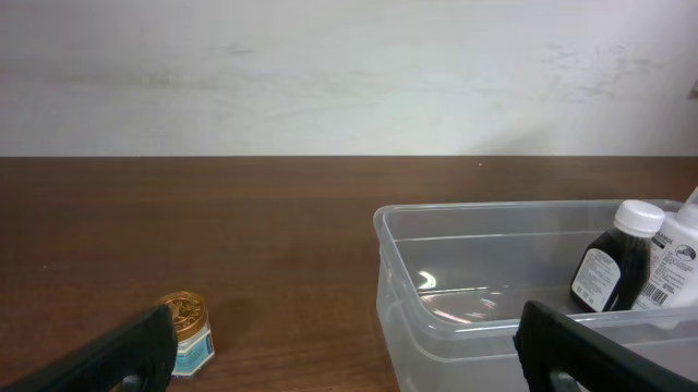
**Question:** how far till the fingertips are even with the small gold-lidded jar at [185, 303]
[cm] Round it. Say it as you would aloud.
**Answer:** Twelve centimetres

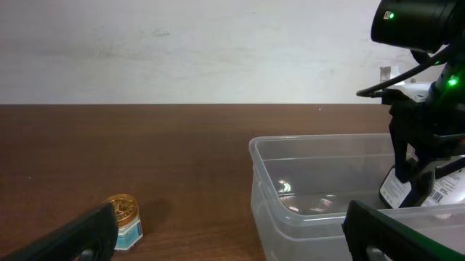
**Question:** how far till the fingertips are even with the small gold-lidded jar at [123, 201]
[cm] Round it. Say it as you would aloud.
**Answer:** Twelve centimetres

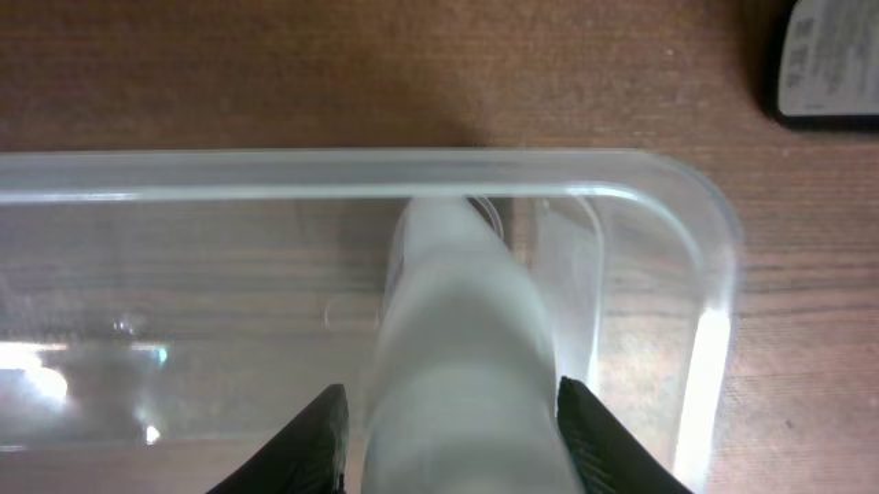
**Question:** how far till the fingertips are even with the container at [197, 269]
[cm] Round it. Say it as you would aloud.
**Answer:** Eight centimetres

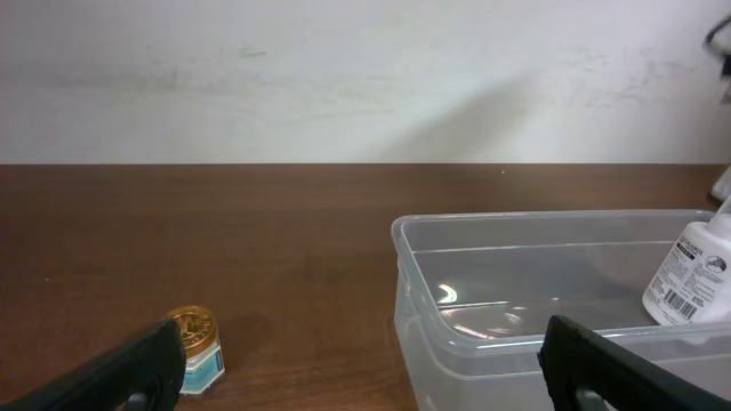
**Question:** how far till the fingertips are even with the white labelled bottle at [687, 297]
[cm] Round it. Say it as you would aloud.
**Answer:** Eighteen centimetres

